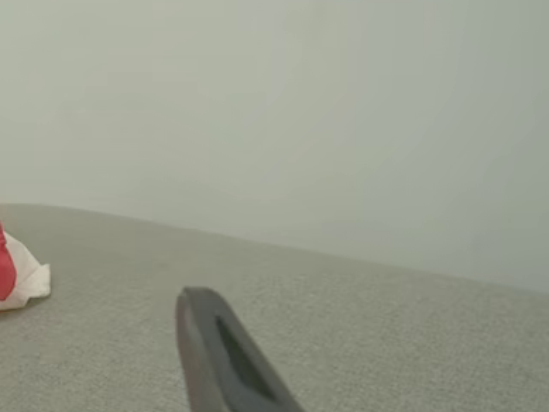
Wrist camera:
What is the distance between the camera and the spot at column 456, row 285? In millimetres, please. About 461 millimetres from the camera.
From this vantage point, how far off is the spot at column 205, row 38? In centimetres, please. Maybe 72.1 centimetres.
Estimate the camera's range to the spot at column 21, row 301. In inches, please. About 15.7 inches.
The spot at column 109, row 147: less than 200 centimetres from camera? yes
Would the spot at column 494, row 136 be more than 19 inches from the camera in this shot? yes
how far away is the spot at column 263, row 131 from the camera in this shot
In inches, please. Somewhere near 28.7 inches.
